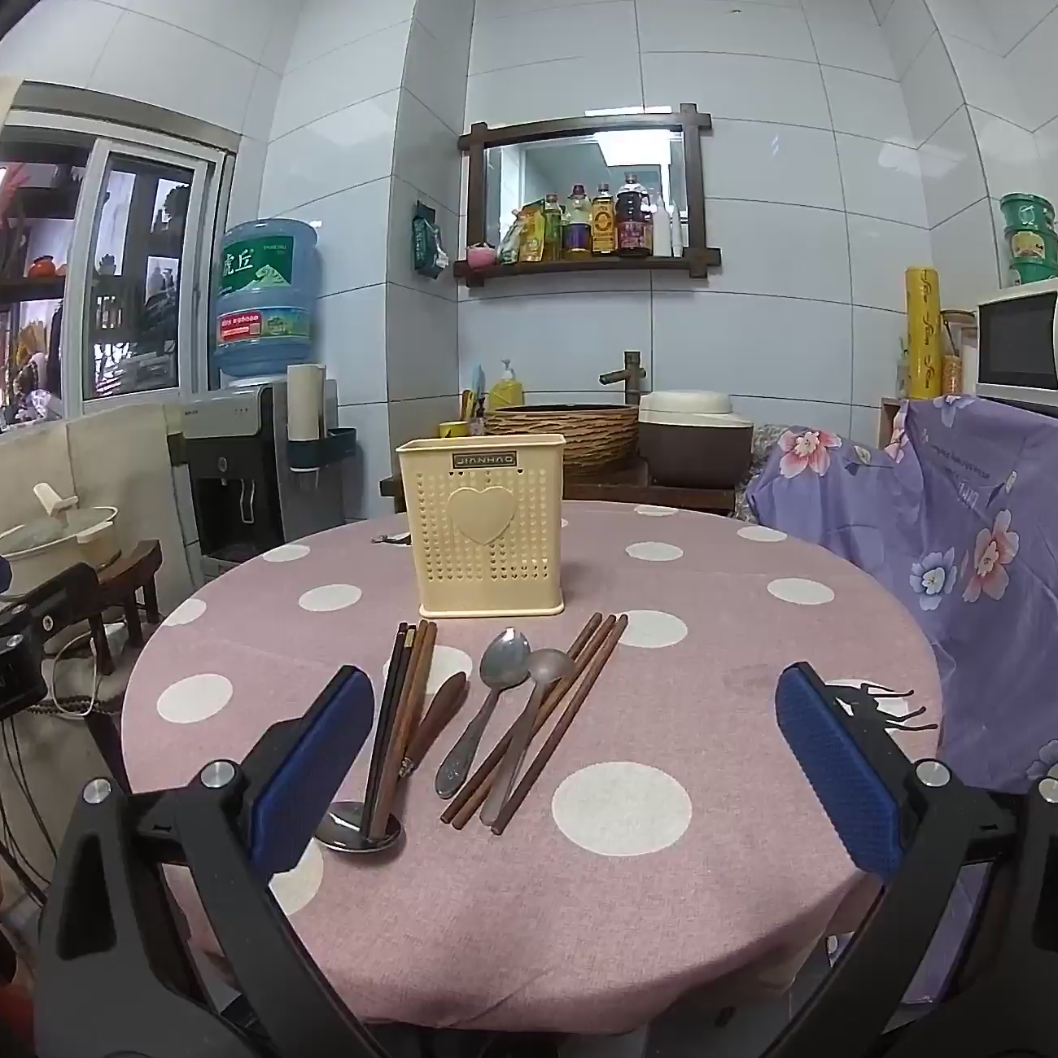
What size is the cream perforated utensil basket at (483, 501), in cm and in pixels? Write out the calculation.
Real span ~ 15.9 cm
Edge pixels: (480, 437), (488, 615)
Apparent span = sqrt((488 - 480)**2 + (615 - 437)**2) = 178 px
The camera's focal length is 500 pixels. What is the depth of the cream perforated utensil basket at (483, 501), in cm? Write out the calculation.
Depth = focal length * real span / apparent span = 500 * 15.9 / 178 = 44.7 cm
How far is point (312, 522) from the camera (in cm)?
110.2
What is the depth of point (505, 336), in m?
1.43
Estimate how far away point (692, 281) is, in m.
1.27
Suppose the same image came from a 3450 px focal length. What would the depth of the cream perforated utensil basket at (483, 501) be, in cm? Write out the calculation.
Depth = focal length * real span / apparent span = 3450 * 15.9 / 178 = 308.2 cm
